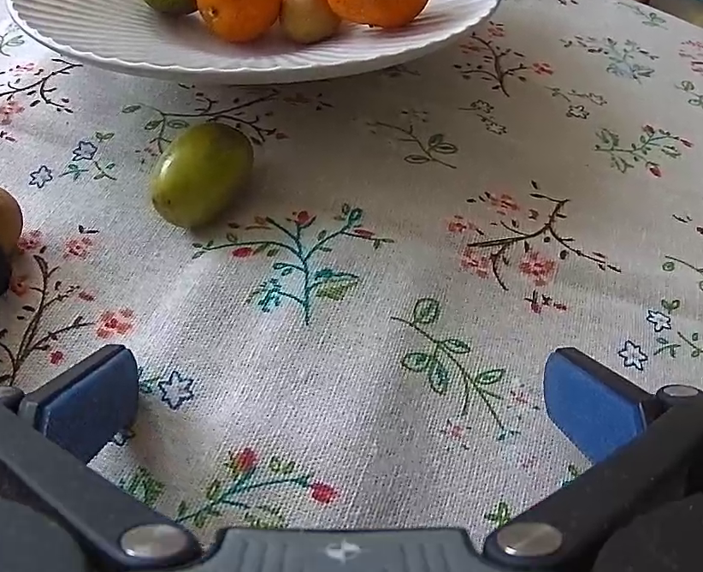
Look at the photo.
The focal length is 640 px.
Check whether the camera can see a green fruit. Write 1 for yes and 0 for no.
1
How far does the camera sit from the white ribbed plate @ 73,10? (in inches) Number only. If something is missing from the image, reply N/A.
8.6
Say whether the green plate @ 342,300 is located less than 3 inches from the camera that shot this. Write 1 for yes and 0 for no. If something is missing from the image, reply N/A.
N/A
